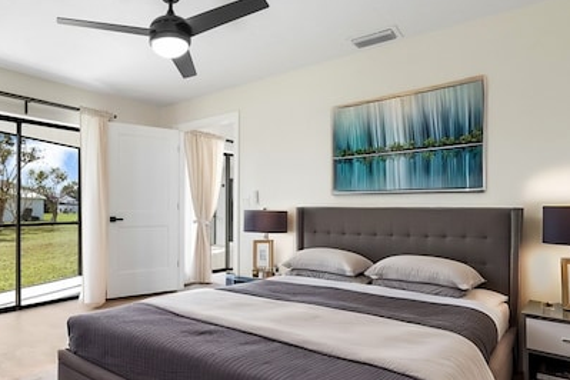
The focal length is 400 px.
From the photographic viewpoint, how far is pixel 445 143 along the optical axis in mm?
3498

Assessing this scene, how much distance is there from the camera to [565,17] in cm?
312

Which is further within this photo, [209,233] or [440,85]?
[209,233]

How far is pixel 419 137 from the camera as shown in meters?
3.61

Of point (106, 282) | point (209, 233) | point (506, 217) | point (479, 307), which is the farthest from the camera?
point (209, 233)

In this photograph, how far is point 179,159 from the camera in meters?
5.32

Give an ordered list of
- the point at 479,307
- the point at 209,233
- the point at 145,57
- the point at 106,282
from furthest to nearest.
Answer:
the point at 209,233, the point at 106,282, the point at 145,57, the point at 479,307

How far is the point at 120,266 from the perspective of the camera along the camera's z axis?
4.67 meters

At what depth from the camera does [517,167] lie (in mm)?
3238

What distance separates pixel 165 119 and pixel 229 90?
1275mm

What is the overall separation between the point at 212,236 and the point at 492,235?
4.72 m

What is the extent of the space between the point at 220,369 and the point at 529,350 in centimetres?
212

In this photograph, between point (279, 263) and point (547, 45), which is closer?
point (547, 45)

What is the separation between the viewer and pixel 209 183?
20.2ft

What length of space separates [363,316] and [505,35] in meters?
2.40

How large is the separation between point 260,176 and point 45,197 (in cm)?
261

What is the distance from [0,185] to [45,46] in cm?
178

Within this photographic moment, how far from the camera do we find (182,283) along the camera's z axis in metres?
5.23

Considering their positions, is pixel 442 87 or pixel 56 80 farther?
pixel 56 80

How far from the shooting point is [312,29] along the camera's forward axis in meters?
3.40

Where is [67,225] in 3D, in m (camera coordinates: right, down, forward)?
(-2.77, 0.44, 4.77)

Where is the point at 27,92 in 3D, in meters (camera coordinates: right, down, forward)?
(-2.77, -1.05, 4.02)

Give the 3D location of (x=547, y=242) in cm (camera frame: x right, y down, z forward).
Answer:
(161, 34, 282)
